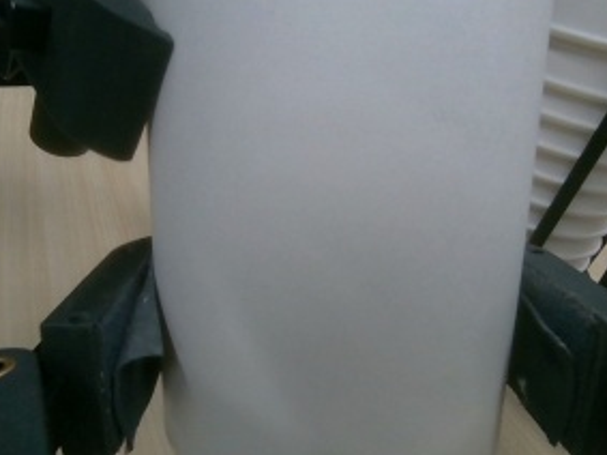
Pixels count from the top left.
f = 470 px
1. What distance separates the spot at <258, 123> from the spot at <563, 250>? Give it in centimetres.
About 20.3 cm.
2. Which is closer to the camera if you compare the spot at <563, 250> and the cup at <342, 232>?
The cup at <342, 232>.
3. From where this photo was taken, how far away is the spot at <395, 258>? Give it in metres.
About 0.064 m.
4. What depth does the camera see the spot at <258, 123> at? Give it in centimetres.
About 6.1 cm.
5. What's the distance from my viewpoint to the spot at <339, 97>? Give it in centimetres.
About 5.9 cm.
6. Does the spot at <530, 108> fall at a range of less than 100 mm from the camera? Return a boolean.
True
